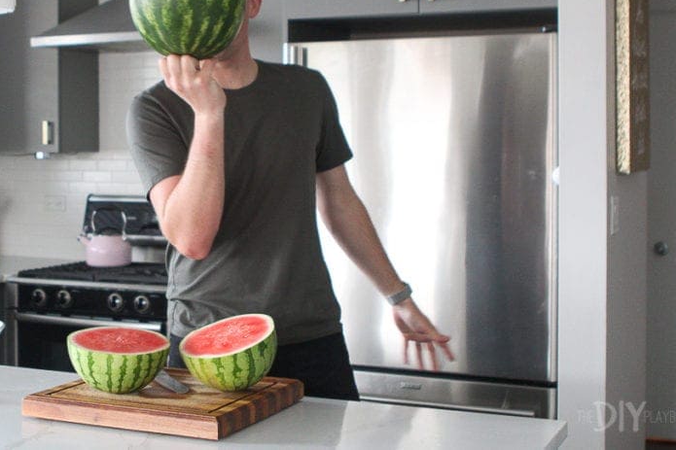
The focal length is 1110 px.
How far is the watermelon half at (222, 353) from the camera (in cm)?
182.7
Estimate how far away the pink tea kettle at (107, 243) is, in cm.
463.7
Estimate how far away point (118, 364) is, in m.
1.842
